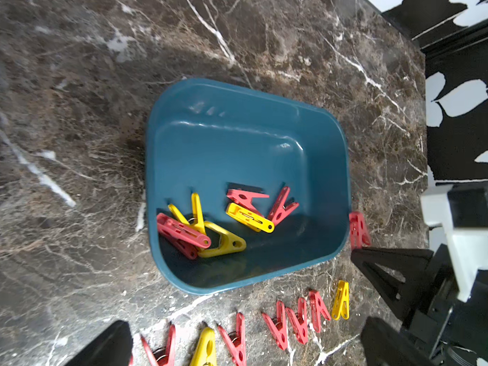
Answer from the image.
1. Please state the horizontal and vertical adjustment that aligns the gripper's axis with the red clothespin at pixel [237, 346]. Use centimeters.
0.8 cm left; 17.5 cm down.
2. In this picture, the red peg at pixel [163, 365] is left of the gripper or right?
Left.
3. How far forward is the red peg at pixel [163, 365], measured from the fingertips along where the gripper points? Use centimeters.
6.8 cm.
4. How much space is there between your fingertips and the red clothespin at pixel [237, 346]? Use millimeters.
203 mm.
